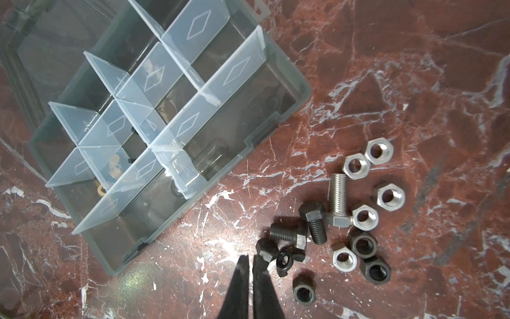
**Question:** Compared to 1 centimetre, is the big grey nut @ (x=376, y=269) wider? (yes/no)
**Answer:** yes

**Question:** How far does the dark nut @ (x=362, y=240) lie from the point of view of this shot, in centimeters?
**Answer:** The camera is 19.1 centimetres from the dark nut @ (x=362, y=240).

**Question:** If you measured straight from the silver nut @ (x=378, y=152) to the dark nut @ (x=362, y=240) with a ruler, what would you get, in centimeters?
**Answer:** Close to 8.9 centimetres.

